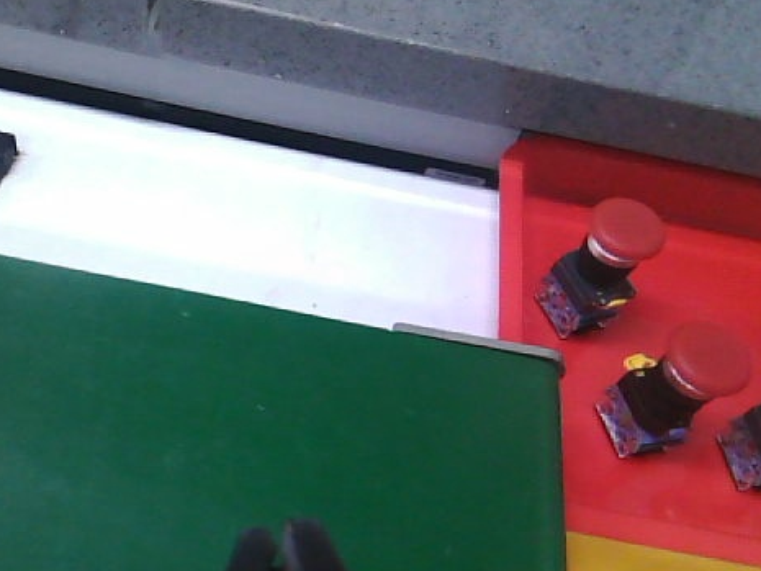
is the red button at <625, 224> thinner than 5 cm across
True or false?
true
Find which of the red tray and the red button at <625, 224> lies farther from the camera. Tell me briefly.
The farther one is the red tray.
